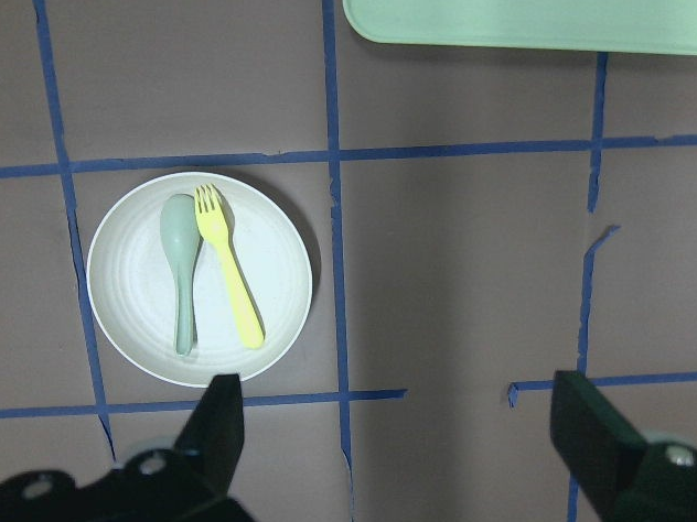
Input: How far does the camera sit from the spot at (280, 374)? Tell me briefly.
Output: I'd estimate 514 millimeters.
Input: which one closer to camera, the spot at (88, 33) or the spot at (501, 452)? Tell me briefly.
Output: The spot at (88, 33), I think.
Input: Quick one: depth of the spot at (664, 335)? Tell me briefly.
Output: Approximately 505 millimeters.
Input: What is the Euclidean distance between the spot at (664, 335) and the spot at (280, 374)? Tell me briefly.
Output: Just about 383 millimeters.
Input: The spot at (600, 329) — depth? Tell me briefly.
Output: I'd estimate 503 millimeters.
